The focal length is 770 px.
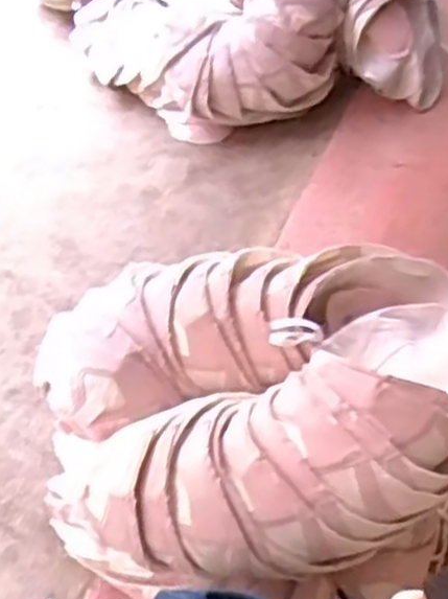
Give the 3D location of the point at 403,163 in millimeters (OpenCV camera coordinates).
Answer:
(316, -239, 1321)

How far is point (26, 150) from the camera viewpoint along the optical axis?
160.7 centimetres

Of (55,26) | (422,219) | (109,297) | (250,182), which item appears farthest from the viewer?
(55,26)

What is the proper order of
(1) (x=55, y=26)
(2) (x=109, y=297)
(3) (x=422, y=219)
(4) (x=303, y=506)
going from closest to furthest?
1. (4) (x=303, y=506)
2. (2) (x=109, y=297)
3. (3) (x=422, y=219)
4. (1) (x=55, y=26)

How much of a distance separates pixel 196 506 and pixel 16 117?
121.3 cm

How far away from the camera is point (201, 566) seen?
711 mm

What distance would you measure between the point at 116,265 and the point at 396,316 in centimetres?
55.6

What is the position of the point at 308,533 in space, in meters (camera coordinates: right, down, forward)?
(0.074, 0.203, 0.684)

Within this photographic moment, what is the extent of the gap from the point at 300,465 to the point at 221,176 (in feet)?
2.61

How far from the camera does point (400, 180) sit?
129.3 cm

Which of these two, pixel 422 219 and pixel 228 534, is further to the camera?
pixel 422 219

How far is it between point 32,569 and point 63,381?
30.1 centimetres

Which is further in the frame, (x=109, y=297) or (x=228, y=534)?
(x=109, y=297)

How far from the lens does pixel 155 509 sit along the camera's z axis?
27.33 inches

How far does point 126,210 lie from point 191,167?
16.8 cm

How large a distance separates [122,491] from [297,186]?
2.460 ft

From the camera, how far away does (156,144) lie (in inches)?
55.96

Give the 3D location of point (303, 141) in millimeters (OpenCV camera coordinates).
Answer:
(148, -295, 1413)

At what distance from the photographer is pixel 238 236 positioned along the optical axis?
4.213ft

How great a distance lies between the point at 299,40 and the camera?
1.28 meters

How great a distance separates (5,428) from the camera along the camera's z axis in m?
1.07

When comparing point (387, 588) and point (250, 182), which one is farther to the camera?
point (250, 182)

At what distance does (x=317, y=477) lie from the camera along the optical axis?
68.1 cm
